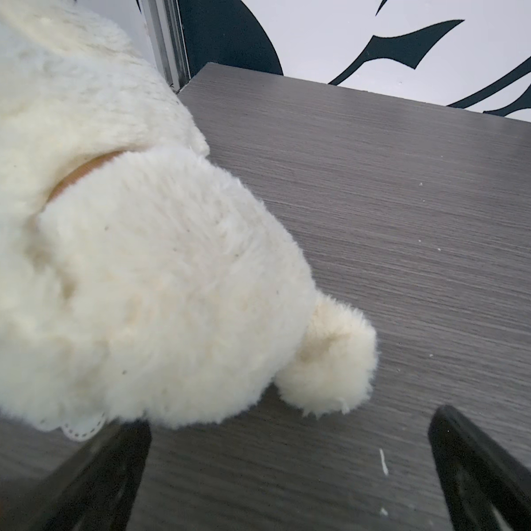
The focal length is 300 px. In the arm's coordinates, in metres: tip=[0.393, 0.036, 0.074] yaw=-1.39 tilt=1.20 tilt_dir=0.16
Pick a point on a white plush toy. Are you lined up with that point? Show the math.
White plush toy: at (103, 275)
Going straight down, the gripper lands at: (273, 462)
Error right in the image ~ -0.052 m
Error up in the image ~ 0.026 m
Image right, in the arm's axes = (cos(yaw), sin(yaw)) = (cos(-1.39), sin(-1.39)) = (0.180, -0.984)
Image up, in the arm's axes = (-sin(yaw), cos(yaw)) = (0.984, 0.180)
Move = error right * image right + error up * image up = -0.052 * (0.180, -0.984) + 0.026 * (0.984, 0.180) = (0.016, 0.056) m
Target = tip + move = (0.393, 0.036) + (0.016, 0.056) = (0.409, 0.092) m
Length of the move = sqrt(0.016**2 + 0.056**2) = 0.058 m
Lined up (within 0.02 m)? 0.058 >= 0.02, so no
